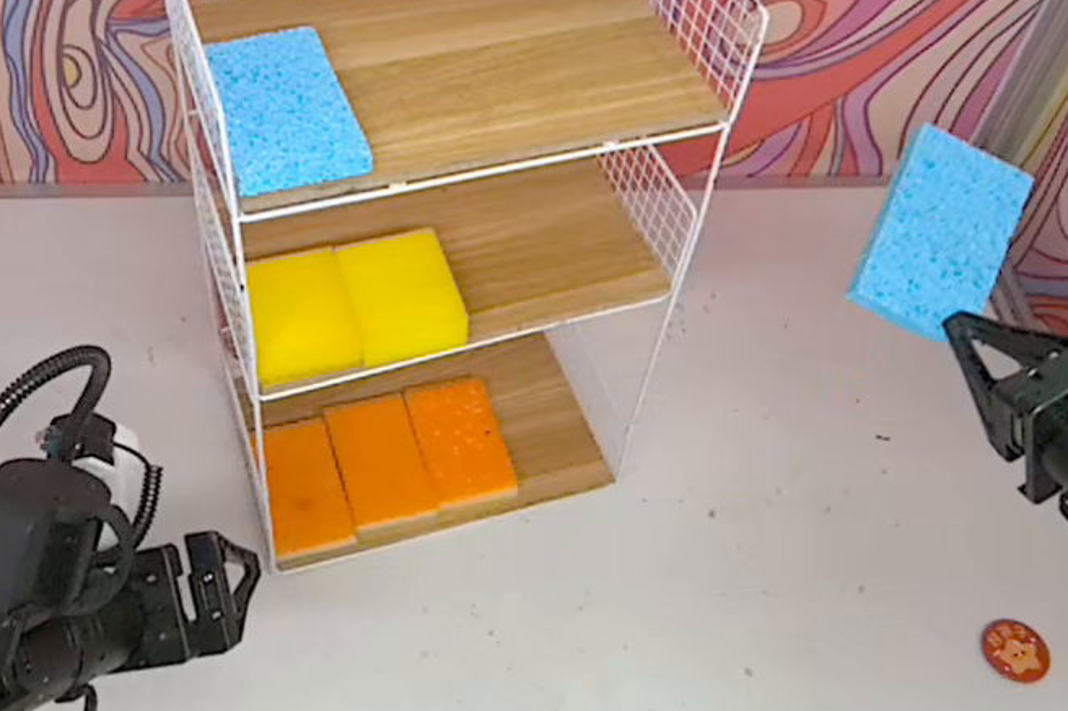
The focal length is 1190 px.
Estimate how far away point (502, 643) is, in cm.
92.4
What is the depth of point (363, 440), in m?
1.011
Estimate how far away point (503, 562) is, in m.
0.969
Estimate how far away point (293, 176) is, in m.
0.648
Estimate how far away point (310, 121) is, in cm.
67.0
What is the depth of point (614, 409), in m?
1.068
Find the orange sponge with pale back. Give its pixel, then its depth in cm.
(313, 516), 96.2 cm
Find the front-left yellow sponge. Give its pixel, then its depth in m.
(401, 290), 0.794 m
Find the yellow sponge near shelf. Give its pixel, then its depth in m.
(303, 324), 0.779 m
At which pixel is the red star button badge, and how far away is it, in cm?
(1006, 643), 92.4 cm
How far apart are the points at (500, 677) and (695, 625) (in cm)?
16.2
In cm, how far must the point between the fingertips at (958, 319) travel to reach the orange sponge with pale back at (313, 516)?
49.3
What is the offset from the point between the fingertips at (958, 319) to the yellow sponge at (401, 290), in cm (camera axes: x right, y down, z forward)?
-33.5, -1.9, 7.1
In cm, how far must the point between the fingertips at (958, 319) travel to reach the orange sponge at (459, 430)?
41.1
